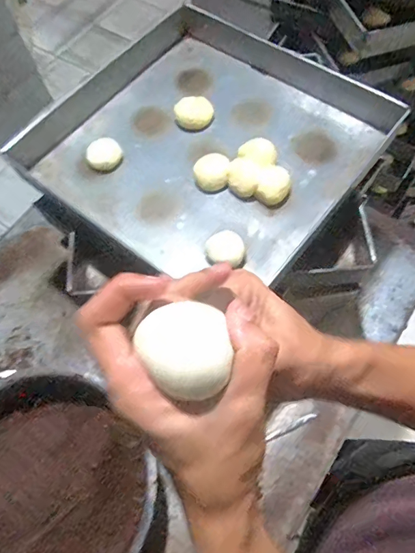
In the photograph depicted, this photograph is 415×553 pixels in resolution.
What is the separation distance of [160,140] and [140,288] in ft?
1.858

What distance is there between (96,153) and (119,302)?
0.551 metres

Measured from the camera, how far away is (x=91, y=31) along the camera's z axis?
2.410 m

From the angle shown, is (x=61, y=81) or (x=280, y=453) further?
(x=61, y=81)

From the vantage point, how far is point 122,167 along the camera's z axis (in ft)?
2.375

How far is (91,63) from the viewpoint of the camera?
7.957 ft

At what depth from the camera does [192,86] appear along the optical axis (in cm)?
77.2

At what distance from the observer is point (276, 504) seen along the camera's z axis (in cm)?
71.4

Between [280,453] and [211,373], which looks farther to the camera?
[280,453]

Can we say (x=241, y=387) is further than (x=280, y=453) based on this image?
No

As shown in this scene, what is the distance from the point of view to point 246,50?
2.506ft

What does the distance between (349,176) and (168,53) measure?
0.413 meters

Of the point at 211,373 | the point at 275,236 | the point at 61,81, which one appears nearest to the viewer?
the point at 211,373

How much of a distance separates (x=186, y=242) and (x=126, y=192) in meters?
0.136

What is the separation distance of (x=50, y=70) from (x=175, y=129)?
6.323 ft

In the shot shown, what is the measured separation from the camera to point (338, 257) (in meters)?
0.704

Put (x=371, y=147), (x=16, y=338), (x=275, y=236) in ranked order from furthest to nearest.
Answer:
(x=16, y=338)
(x=371, y=147)
(x=275, y=236)

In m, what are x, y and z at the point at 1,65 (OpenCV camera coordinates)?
(-0.908, -0.931, 1.964)

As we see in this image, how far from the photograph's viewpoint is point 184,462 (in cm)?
22.7

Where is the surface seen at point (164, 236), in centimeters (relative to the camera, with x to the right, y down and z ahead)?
(-6.5, -6.0, 66.6)

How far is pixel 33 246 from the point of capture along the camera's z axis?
3.206ft

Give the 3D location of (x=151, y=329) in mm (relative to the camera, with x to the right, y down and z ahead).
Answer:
(-29, 28, 229)

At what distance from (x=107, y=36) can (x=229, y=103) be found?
6.776 feet
